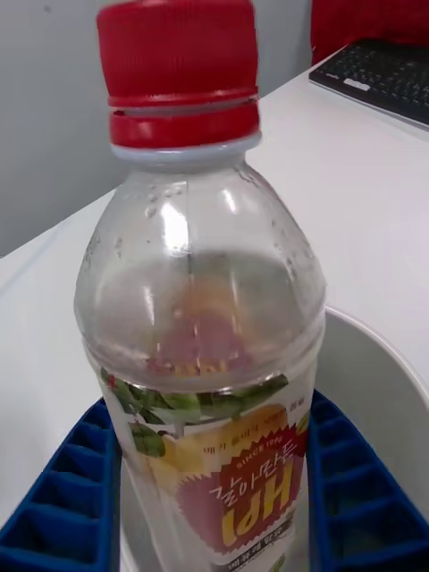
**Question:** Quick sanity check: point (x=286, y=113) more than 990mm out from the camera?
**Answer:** no

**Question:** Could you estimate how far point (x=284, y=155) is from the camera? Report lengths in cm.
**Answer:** The distance between the lens and point (x=284, y=155) is 67.2cm.

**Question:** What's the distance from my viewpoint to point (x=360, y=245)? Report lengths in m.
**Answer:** The range from the camera to point (x=360, y=245) is 0.533m.

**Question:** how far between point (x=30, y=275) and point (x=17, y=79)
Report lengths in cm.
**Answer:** Between point (x=30, y=275) and point (x=17, y=79), the distance is 57.8cm.

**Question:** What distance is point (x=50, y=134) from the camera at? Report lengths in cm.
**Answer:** The depth of point (x=50, y=134) is 100.3cm.

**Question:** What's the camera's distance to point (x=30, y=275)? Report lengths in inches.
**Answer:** Seen from the camera, point (x=30, y=275) lies at a depth of 26.2in.

